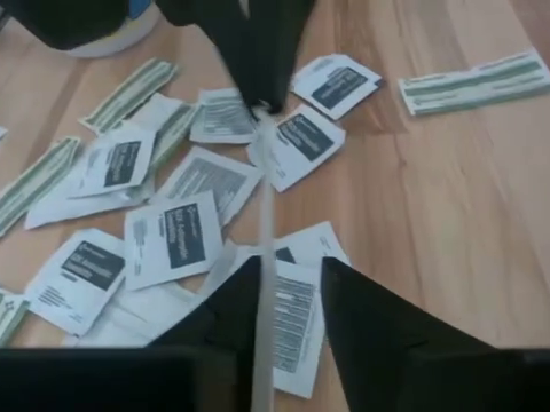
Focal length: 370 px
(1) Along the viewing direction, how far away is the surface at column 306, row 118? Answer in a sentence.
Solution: It's 242 millimetres away.
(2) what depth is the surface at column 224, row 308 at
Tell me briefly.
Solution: 73 millimetres, roughly.
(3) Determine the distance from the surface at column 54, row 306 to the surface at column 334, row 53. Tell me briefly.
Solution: Roughly 242 millimetres in a straight line.
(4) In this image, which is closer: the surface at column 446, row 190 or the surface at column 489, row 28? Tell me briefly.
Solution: The surface at column 446, row 190, I think.
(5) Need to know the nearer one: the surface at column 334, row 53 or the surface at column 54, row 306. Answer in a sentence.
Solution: The surface at column 54, row 306 sits closer.
